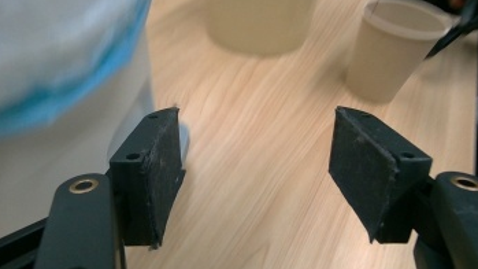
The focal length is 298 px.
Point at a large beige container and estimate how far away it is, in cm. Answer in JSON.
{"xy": [262, 8], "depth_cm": 30.8}
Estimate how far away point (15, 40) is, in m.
0.081
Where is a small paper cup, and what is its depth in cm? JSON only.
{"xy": [396, 47], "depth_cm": 26.0}
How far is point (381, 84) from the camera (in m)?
0.293
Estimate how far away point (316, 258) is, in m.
0.197
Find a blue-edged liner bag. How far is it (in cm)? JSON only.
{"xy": [34, 49], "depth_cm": 8.6}
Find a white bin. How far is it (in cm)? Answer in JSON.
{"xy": [29, 144], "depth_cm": 11.2}
